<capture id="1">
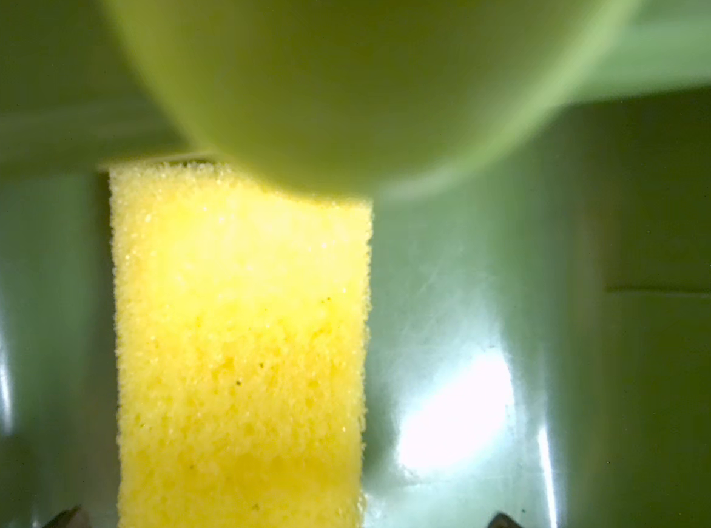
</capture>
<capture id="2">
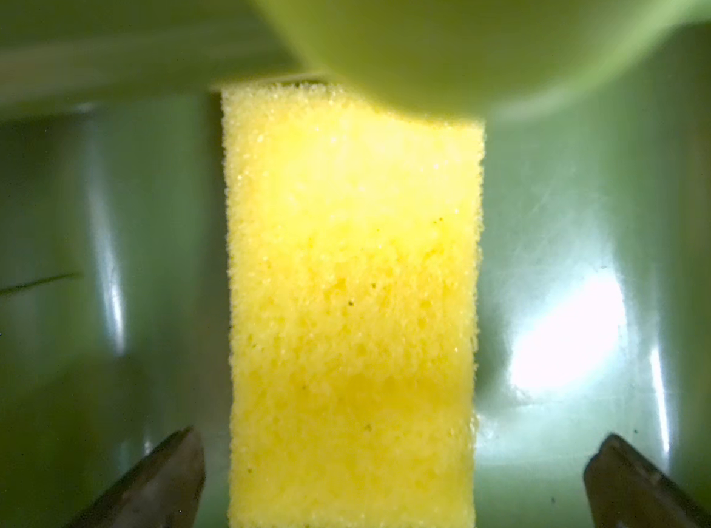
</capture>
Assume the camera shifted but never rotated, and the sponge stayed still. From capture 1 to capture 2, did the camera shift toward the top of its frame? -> no
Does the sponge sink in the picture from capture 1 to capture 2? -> no
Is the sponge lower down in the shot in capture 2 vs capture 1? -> no
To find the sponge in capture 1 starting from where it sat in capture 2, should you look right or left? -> left
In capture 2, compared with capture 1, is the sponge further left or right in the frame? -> right
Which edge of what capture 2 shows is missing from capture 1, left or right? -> left
